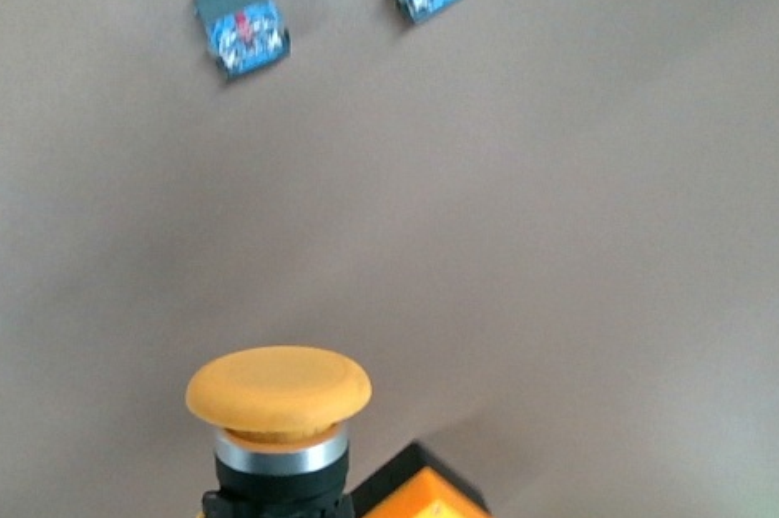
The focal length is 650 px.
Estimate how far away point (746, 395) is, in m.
0.453
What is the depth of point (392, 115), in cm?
33.7
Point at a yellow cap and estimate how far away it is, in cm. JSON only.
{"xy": [268, 394], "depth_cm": 13.0}
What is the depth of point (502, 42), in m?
0.324
